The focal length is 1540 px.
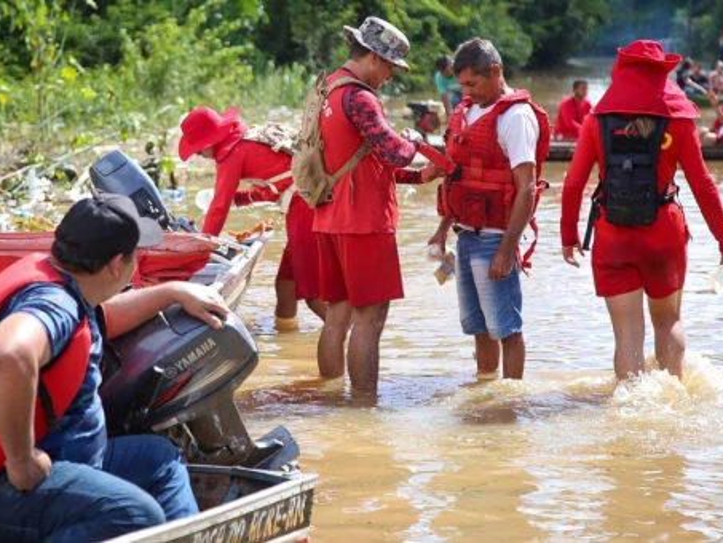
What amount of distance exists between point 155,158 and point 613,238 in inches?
359

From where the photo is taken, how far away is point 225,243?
24.4 ft

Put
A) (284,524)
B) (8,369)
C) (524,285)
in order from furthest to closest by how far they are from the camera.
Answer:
(524,285), (284,524), (8,369)

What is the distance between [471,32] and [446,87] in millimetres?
21540

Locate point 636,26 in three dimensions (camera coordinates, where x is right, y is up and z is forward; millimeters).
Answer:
(12399, 11069, 69746)

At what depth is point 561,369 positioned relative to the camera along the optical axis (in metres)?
8.67

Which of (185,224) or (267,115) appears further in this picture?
(267,115)

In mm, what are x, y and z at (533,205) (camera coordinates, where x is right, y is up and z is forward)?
(835, 321, 7471)

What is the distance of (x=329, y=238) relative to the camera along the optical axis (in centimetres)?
768

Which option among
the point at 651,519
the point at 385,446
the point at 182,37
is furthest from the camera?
the point at 182,37

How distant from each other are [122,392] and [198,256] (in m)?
1.66

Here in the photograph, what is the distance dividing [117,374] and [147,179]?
3362 mm

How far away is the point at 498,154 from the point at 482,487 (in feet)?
6.21

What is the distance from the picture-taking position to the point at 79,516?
4159 mm

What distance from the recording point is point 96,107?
1821 centimetres

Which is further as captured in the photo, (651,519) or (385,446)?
(385,446)

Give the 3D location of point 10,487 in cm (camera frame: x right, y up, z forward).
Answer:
(-95, -58, 413)

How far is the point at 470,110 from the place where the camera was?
7.64m

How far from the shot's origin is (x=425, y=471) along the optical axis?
6.53 meters

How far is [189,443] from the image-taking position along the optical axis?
17.2 ft

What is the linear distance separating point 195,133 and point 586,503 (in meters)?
3.59

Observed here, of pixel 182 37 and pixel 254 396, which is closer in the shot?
pixel 254 396

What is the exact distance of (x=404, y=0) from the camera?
3900cm
